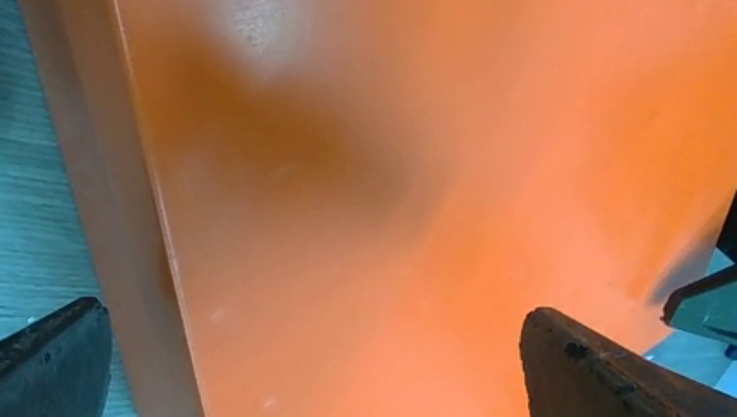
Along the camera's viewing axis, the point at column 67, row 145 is 169 mm out.
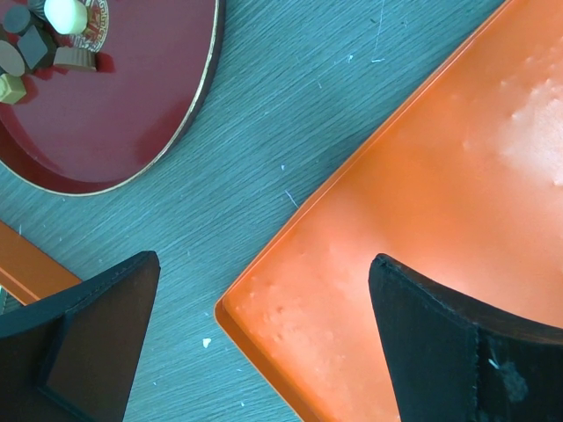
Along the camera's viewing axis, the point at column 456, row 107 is 237 mm out.
